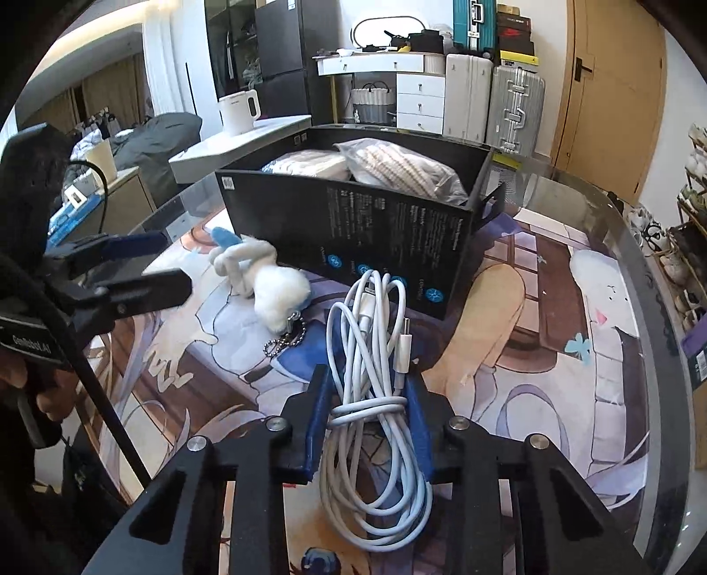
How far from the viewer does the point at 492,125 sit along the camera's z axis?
132.3 centimetres

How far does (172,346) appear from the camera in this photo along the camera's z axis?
0.146m

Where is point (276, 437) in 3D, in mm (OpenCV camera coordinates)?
(-27, 39, 71)

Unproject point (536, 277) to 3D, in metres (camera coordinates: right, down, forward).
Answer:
(0.131, -0.023, 0.180)

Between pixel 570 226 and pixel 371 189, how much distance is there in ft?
0.881

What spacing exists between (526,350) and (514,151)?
1813 millimetres

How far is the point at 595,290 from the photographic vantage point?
17.0 cm

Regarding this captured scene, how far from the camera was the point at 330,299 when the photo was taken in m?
0.169

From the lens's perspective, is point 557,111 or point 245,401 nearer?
point 245,401

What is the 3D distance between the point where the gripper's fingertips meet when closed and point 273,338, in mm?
62

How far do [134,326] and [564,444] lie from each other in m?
0.299

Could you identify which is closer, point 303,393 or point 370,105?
point 303,393

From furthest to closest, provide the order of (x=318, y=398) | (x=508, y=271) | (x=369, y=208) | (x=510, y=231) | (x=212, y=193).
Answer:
(x=212, y=193)
(x=510, y=231)
(x=508, y=271)
(x=369, y=208)
(x=318, y=398)

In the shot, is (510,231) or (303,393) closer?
(303,393)

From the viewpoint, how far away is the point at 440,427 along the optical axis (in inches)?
3.03

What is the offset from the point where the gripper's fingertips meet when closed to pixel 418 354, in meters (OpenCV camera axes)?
(0.026, -0.011, 0.013)

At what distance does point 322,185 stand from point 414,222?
0.050 m

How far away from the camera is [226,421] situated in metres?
0.117

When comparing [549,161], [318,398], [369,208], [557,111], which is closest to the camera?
[318,398]

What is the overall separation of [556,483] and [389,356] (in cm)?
8.5

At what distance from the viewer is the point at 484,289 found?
0.172 m

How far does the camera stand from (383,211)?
4.80 inches

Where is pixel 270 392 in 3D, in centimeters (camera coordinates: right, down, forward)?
(-5.0, 4.4, 12.9)

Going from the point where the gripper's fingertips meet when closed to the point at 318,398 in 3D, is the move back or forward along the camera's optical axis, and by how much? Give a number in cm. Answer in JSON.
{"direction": "back", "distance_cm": 3.5}

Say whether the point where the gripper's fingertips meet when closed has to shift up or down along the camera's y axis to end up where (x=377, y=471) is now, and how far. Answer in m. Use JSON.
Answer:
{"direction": "down", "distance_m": 0.036}

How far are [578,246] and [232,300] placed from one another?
31.6 centimetres

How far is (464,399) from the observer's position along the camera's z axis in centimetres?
12.4
